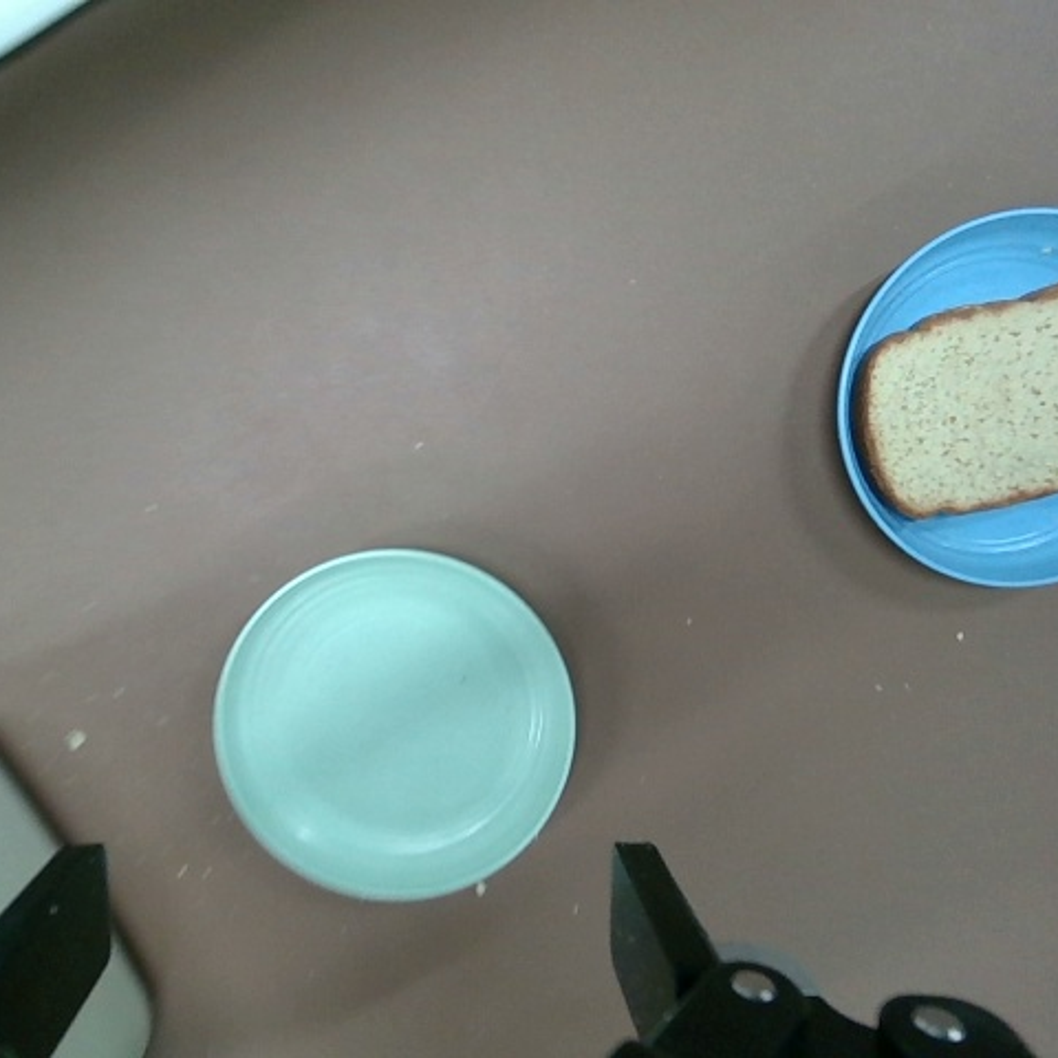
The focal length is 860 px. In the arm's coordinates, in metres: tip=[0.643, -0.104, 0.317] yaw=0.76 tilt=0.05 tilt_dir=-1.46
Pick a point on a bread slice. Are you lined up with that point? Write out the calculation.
Bread slice: at (986, 406)
Spot straight below the gripper: (416, 580)
Error right in the picture ≈ 0.299 m
Error up in the picture ≈ 0.090 m
Picture right, in the arm's axes = (cos(yaw), sin(yaw)) = (cos(0.76), sin(0.76)) = (0.725, 0.689)
Picture up, in the arm's axes = (-sin(yaw), cos(yaw)) = (-0.689, 0.725)
Move = error right × picture right + error up × picture up = 0.299 × (0.725, 0.689) + 0.090 × (-0.689, 0.725) = (0.155, 0.271) m
New position = tip + move = (0.643, -0.104) + (0.155, 0.271) = (0.798, 0.167) m
Distance to move = √(0.155² + 0.271²) = 0.312 m
Lined up (within 0.02 m)? 0.312 ≥ 0.02, so no
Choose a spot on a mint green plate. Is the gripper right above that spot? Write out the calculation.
Mint green plate: at (397, 717)
Spot straight below the gripper: (416, 580)
Error right in the picture ≈ -0.013 m
Error up in the picture ≈ -0.080 m
Picture right, in the arm's axes = (cos(yaw), sin(yaw)) = (cos(0.76), sin(0.76)) = (0.725, 0.689)
Picture up, in the arm's axes = (-sin(yaw), cos(yaw)) = (-0.689, 0.725)
Move = error right × picture right + error up × picture up = -0.013 × (0.725, 0.689) + (-0.080) × (-0.689, 0.725) = (0.046, -0.067) m
New position = tip + move = (0.643, -0.104) + (0.046, -0.067) = (0.689, -0.171) m
Distance to move = √(0.046² + (-0.067)²) = 0.081 m
Lined up (within 0.02 m)? 0.081 ≥ 0.02, so no
